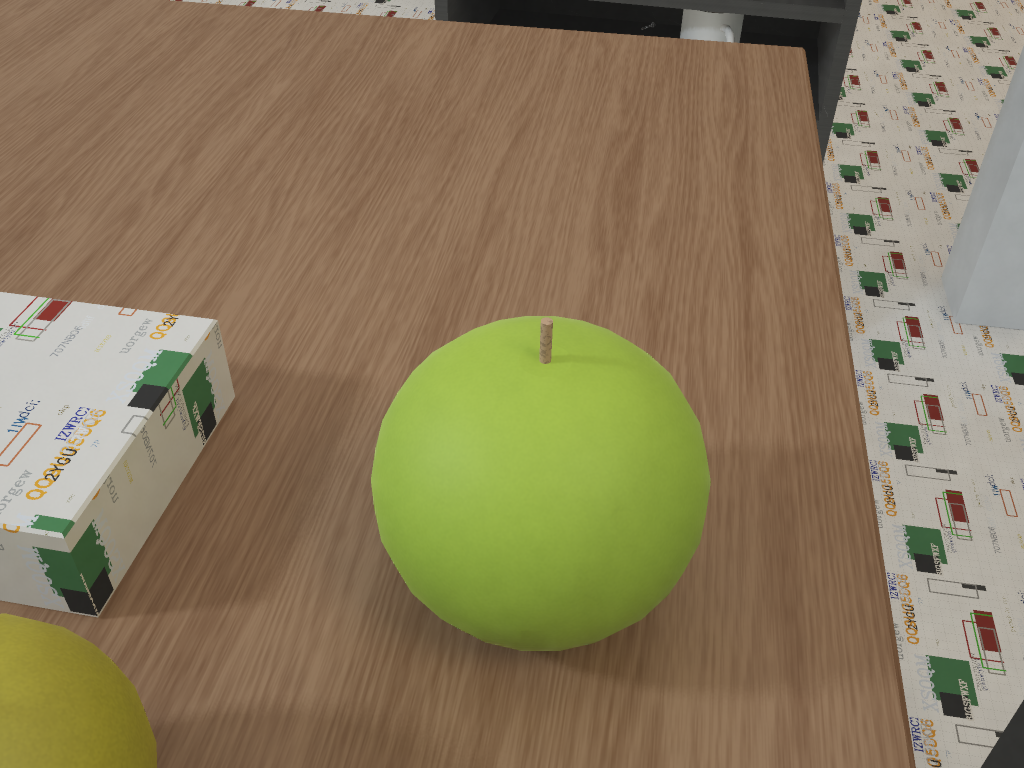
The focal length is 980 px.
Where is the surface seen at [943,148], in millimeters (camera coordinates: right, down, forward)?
(954, -520, 2163)

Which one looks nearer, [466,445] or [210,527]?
[466,445]

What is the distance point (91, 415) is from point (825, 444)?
20.5cm

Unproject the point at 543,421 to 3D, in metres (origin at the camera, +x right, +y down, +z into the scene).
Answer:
(0.006, 0.007, 0.194)

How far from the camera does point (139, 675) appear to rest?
0.749 ft

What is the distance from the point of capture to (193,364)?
27.2 centimetres

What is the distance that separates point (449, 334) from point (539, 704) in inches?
5.56

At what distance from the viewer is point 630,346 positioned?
0.22 metres

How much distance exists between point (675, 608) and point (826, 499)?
0.06m

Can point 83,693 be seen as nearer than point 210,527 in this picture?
Yes

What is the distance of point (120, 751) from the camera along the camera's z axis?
169 millimetres

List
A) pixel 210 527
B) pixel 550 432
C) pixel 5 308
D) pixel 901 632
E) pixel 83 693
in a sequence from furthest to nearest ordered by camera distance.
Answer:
pixel 901 632 → pixel 5 308 → pixel 210 527 → pixel 550 432 → pixel 83 693

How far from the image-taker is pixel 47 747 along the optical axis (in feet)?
0.52

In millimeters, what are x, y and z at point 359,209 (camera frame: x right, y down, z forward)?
(-61, -70, 391)

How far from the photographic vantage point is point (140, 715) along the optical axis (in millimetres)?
181

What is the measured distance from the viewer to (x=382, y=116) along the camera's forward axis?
17.92 inches

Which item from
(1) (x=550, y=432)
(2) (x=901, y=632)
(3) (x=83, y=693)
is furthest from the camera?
(2) (x=901, y=632)

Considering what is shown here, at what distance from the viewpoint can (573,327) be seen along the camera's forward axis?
218mm

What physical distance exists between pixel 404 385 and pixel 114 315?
0.11 m

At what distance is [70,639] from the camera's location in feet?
0.59

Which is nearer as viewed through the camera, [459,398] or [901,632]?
[459,398]

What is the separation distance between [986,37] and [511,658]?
2938 mm

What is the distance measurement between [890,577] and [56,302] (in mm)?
1175
